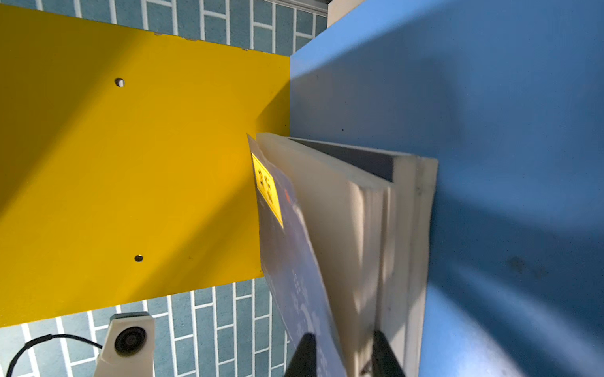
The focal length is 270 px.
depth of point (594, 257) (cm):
5.2
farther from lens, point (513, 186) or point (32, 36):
point (32, 36)
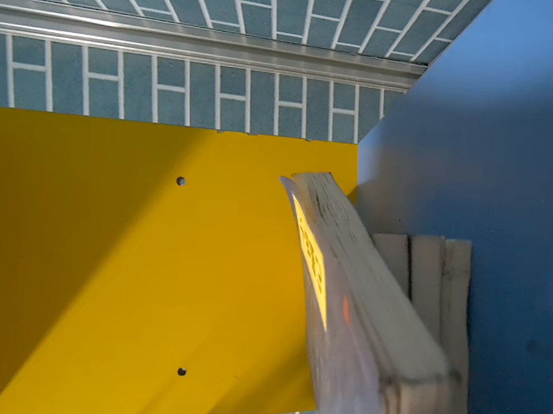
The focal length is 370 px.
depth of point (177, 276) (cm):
29.3
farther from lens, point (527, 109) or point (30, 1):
point (30, 1)
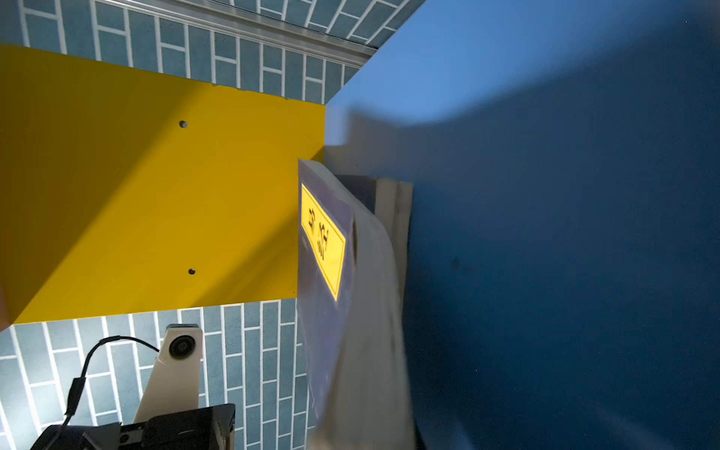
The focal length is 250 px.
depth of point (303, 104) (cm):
25.8
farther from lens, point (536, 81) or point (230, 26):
point (230, 26)
